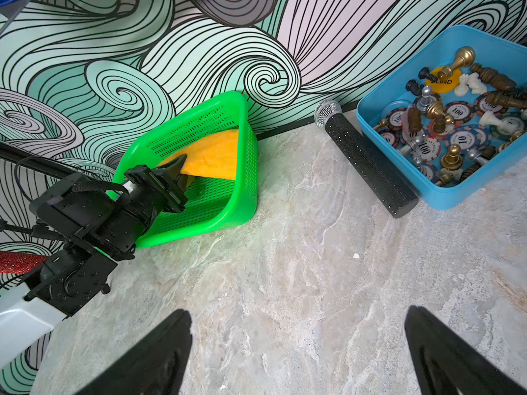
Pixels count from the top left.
Operator: Please estimate the real-world length of the black microphone at x=370, y=164, taking its longest visible dimension. Answer in a sentence.
Robot: The true length of the black microphone at x=370, y=164, not its pixel size, is 215 millimetres.
Operator: How wide is the black microphone at x=370, y=164, for grasping purposes? Answer in a sentence.
Robot: The black microphone at x=370, y=164 is roughly 41 millimetres across.
Operator: How far off is the blue box at x=448, y=196 from whoever took this picture? Answer in a sentence.
Robot: The blue box at x=448, y=196 has a depth from the camera of 252 millimetres.
